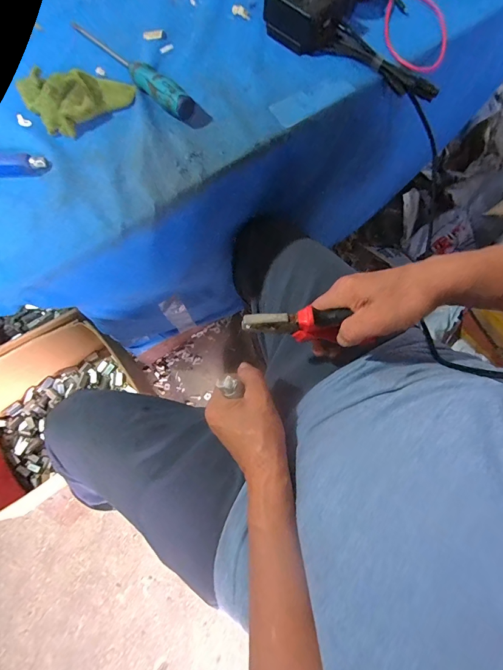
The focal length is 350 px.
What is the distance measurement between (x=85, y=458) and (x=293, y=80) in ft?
1.802

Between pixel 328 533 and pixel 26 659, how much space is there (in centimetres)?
91.7

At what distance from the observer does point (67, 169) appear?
0.405 metres

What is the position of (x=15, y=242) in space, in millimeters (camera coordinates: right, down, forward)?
(-252, -99, 377)

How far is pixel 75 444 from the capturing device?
0.443 m

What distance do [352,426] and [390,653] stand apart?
0.485ft

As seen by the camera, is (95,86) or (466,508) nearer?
(466,508)

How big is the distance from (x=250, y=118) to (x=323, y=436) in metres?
0.383

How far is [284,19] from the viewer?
451 millimetres

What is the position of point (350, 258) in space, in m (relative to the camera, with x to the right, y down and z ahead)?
(0.297, -0.230, 1.058)

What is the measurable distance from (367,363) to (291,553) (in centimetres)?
19.7

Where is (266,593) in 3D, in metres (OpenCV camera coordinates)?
(0.012, 0.206, 0.281)

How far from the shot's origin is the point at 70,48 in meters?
0.493

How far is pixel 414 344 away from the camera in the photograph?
0.410m

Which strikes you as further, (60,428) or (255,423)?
(60,428)

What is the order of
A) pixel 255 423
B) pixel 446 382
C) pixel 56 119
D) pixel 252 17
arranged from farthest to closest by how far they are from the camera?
1. pixel 252 17
2. pixel 56 119
3. pixel 255 423
4. pixel 446 382

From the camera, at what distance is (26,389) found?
2.986 ft

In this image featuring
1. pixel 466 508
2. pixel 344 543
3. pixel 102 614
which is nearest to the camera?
pixel 466 508

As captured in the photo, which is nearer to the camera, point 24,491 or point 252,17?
point 252,17

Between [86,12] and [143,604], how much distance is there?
1120 millimetres

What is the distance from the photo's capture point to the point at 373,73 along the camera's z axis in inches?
18.10

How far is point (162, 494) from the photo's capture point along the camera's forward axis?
0.396 metres

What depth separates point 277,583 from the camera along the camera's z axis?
0.928ft
